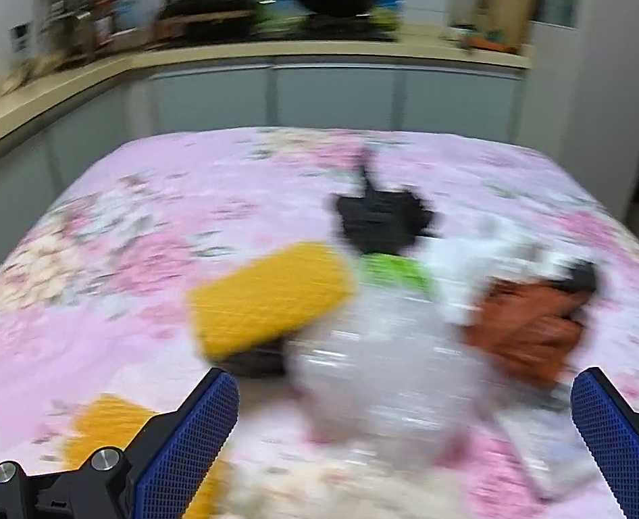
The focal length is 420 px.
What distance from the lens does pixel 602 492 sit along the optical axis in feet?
0.476

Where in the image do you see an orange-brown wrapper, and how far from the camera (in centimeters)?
(525, 331), 16.8 centimeters

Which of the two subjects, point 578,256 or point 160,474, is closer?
point 160,474

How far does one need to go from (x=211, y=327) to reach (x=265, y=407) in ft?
0.204

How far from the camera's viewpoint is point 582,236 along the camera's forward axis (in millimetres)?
338

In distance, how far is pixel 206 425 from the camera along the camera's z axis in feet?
0.311

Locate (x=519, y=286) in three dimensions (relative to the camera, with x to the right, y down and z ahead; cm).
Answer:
(9.4, 1.3, 18.1)

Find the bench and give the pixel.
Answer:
(30, 283)

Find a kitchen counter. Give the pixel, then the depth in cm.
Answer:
(334,49), 103.6 cm

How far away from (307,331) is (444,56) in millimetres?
1094

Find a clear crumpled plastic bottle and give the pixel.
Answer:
[383, 365]

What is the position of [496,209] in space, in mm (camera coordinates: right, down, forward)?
(174, -50, 385)

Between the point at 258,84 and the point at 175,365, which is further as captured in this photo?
the point at 258,84

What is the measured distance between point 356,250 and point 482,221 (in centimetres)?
12.9

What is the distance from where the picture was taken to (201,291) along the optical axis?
20.1cm

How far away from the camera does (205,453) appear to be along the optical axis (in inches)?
3.68

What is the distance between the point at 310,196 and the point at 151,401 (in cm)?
25.9

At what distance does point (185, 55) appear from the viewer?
102.5cm

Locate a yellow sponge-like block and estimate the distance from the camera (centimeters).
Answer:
(266, 297), 18.9 centimeters

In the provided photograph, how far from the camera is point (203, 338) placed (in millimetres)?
179

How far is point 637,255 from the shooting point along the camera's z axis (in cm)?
31.3

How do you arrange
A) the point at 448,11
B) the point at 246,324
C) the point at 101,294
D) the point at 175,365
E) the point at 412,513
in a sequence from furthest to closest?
1. the point at 448,11
2. the point at 101,294
3. the point at 175,365
4. the point at 246,324
5. the point at 412,513
